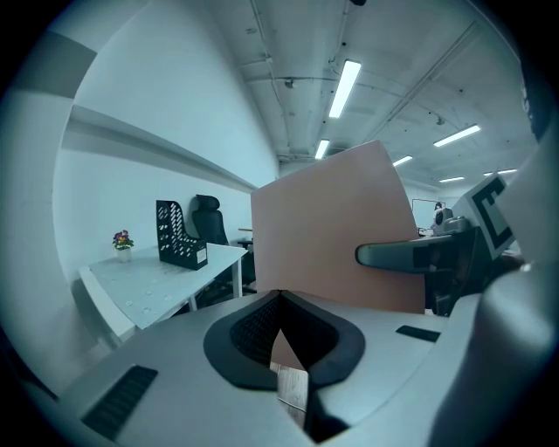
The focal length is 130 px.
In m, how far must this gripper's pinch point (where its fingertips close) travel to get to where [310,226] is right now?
0.086

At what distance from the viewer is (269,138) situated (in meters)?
3.222

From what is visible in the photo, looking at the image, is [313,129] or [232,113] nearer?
[232,113]

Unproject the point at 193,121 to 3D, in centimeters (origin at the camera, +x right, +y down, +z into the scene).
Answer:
(-70.7, -84.8, 80.7)

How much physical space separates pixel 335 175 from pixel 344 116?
362.7 centimetres

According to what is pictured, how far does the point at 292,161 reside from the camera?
4777 millimetres

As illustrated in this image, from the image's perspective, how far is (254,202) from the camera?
23.2cm

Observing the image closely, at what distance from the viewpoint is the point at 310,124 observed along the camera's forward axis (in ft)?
9.267

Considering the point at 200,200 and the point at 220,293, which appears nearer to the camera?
the point at 200,200

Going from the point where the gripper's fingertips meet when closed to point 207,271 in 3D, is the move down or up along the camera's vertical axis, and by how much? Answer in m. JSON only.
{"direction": "down", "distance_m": 0.160}

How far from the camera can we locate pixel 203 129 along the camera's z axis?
0.951 meters

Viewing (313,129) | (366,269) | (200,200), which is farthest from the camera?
(313,129)

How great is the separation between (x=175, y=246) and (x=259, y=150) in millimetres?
2645

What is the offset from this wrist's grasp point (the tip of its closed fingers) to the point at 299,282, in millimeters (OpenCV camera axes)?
(19, 25, 58)

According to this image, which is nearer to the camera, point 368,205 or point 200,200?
point 368,205

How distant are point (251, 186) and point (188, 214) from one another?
158.2 cm

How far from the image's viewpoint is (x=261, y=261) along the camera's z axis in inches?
8.18

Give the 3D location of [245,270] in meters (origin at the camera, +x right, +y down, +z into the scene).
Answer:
(-0.328, 0.452, 1.234)

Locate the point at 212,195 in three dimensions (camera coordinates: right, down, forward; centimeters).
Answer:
(-81.1, -34.6, 148.6)

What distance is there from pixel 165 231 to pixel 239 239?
189.8cm

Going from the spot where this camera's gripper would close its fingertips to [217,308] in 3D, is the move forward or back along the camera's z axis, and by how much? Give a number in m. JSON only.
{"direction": "back", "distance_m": 0.039}

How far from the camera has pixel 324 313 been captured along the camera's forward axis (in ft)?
0.219

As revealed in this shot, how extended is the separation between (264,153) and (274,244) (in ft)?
10.451

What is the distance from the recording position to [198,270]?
1.738ft

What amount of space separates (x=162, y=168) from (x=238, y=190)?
1.438m

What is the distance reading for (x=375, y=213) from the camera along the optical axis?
129 mm

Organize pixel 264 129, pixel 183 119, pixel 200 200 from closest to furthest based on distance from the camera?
pixel 183 119 < pixel 200 200 < pixel 264 129
